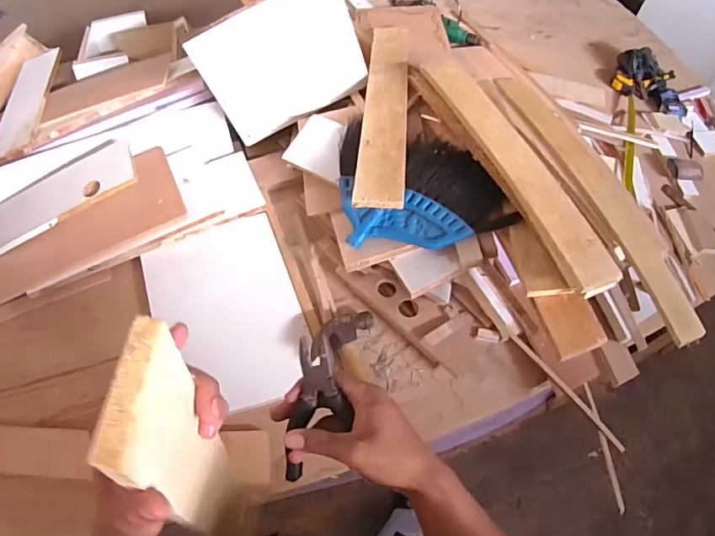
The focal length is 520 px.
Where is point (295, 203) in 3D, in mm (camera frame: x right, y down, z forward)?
(-118, -123, 982)

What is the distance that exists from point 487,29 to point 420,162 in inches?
29.72

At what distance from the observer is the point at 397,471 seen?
0.42 metres

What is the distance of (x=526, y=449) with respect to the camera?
1.37 m

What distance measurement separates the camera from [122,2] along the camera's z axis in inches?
94.55

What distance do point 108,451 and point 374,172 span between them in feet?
2.23

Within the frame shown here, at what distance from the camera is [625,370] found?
0.82 metres

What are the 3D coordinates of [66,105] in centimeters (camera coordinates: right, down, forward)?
(-60.8, -35.2, 93.5)

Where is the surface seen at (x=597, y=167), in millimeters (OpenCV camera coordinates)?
(530, -215, 1034)

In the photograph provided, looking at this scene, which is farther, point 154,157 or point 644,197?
point 644,197

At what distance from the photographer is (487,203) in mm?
798

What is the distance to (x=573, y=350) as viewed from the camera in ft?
2.16

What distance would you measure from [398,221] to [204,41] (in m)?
0.44

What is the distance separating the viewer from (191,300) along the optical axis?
0.93 meters

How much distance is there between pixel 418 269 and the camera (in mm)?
808

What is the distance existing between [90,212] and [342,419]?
2.009 feet

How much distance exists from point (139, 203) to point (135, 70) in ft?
1.31

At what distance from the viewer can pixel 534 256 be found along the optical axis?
733 millimetres

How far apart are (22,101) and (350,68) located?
2.376ft
